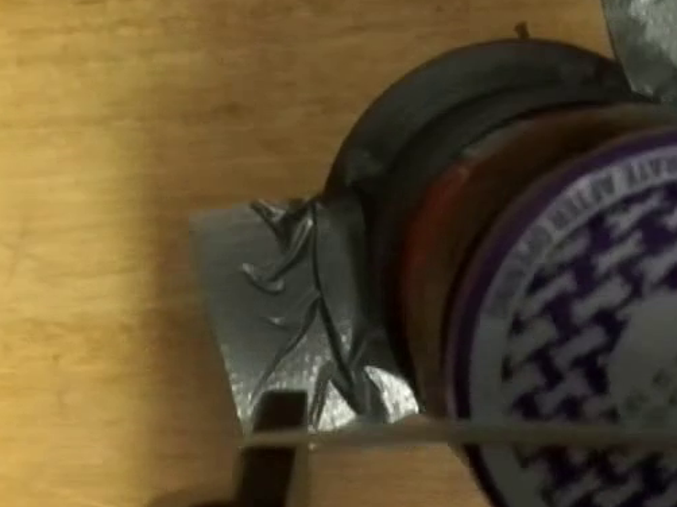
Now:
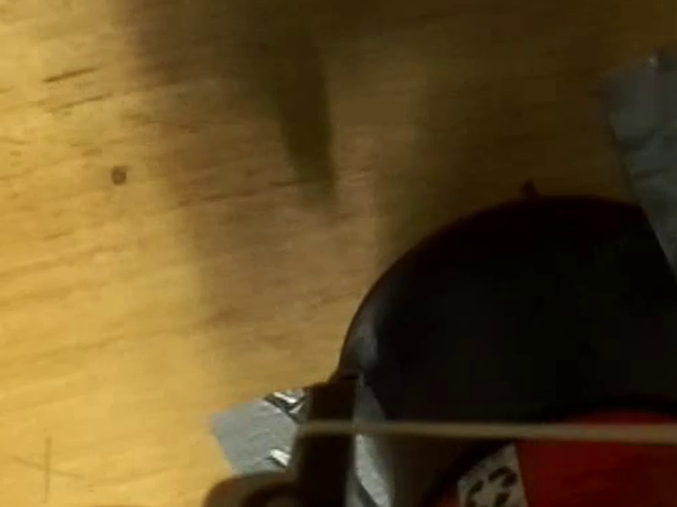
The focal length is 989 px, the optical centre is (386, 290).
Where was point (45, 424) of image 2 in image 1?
[27, 200]
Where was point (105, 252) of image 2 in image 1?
[130, 26]
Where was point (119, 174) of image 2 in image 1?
out of view
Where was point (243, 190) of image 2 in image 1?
out of view
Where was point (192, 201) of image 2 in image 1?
out of view
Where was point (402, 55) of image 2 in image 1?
out of view
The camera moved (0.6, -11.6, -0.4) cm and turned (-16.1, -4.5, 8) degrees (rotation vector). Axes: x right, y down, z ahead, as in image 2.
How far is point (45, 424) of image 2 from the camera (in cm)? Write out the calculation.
Match in image 1: (27, 200)
Lens distortion: small
With the camera's turn undone = (27, 200) rotated by (16.1, 4.5, -8) degrees = (65, -39)
Shift in y = -39 - 424 = -463 px
Pixels from centre = -39 - 290 = -329 px
Depth = (focal length * move down - pixels from centre * move ahead) / shift = (989 * (-11.6) - (-329) * (-0.4)) / (-463) = (-11472.4 - 131.6) / (-463) = -11604 / (-463) = 25.1 cm
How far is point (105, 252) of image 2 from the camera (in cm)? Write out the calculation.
Match in image 1: (130, 26)
Lens distortion: small
With the camera's turn undone = (130, 26) rotated by (16.1, 4.5, -8) degrees = (128, -256)
Shift in y = -256 - 252 = -508 px
Pixels from centre = -256 - 290 = -546 px
Depth = (focal length * move down - pixels from centre * move ahead) / shift = (989 * (-11.6) - (-546) * (-0.4)) / (-508) = (-11472.4 - 218.4) / (-508) = -11690.8 / (-508) = 23.0 cm
